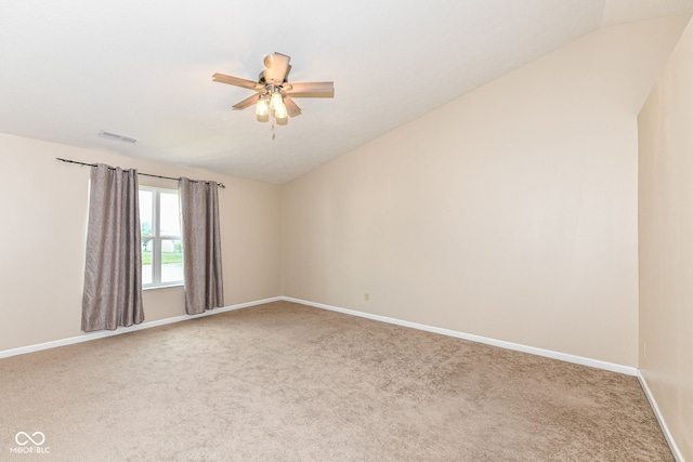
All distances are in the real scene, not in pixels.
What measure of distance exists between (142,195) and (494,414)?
4.88 meters

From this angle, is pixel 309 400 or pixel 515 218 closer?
pixel 309 400

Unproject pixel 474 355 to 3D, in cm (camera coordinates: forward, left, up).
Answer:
(342, -138, -134)

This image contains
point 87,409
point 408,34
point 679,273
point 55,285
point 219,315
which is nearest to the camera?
point 679,273

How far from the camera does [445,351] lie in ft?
11.6

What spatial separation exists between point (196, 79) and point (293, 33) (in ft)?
3.29

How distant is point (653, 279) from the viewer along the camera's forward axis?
2.46 meters

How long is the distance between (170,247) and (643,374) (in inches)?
223

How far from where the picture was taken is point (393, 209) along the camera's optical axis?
15.2 feet

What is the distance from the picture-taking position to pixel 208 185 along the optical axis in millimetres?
4988

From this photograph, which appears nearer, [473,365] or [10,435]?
[10,435]

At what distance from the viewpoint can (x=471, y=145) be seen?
395 cm

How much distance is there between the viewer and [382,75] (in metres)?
3.27

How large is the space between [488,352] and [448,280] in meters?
0.95

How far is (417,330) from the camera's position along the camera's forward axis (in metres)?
4.29

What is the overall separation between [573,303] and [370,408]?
2408 millimetres

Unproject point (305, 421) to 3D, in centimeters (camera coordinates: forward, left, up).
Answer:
(217, 28, -131)

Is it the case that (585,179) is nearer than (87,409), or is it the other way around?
(87,409)

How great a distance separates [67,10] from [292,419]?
2995mm

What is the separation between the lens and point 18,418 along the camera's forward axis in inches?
85.4

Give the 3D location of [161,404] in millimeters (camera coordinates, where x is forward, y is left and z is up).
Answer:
(2371, 1382, -1297)

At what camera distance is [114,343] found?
3674 mm

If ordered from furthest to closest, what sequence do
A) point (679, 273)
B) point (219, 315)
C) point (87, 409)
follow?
point (219, 315), point (87, 409), point (679, 273)
